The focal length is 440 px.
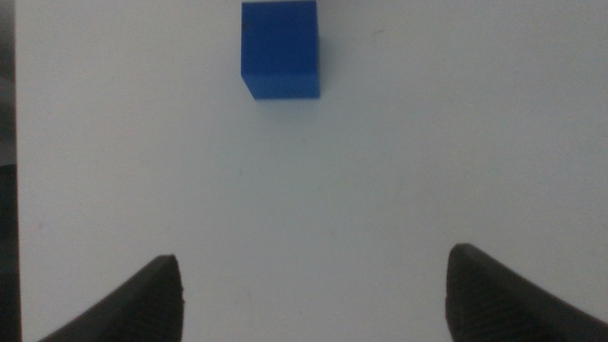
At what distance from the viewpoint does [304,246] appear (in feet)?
1.034

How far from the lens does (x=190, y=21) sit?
353 mm

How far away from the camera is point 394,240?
310 millimetres

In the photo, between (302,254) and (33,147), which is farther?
(33,147)

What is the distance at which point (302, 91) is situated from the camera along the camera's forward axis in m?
0.317

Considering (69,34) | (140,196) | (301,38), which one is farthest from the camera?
(69,34)

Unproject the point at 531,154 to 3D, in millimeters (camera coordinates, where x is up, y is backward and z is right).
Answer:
(12, -313, 162)

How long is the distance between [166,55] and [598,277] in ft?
1.157

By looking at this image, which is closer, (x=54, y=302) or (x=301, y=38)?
(x=301, y=38)

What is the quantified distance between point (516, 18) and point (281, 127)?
0.195 m

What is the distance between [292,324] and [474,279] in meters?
0.229

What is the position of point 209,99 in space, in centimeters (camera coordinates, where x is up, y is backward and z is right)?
(5.5, -34.0, -7.3)

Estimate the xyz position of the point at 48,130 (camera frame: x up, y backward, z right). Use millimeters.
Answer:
(32, -346, -201)

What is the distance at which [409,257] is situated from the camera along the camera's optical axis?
0.308 m

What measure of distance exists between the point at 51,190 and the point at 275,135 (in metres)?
0.177

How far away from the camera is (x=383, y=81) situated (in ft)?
1.087

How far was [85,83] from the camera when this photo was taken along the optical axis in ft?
1.150

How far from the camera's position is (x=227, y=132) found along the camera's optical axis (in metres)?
0.334

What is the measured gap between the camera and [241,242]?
1.048ft

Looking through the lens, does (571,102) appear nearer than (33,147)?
Yes

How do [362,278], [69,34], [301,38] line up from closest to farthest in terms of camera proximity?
[301,38] < [362,278] < [69,34]

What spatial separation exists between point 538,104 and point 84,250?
1.154ft

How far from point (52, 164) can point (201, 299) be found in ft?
0.515
